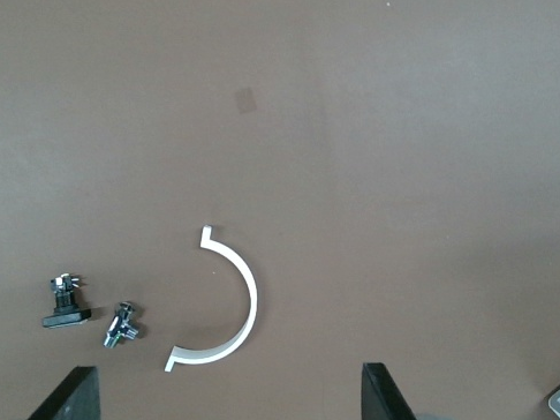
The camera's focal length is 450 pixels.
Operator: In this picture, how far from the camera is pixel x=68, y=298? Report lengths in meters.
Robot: 0.561 meters
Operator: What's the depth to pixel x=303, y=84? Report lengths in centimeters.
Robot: 56.4 centimeters
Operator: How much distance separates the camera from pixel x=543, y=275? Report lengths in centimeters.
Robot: 59.9 centimeters
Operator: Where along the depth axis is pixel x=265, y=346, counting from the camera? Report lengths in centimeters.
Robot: 59.3 centimeters
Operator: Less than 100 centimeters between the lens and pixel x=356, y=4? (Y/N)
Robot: Y
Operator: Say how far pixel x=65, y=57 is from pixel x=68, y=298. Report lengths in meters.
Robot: 0.306 meters
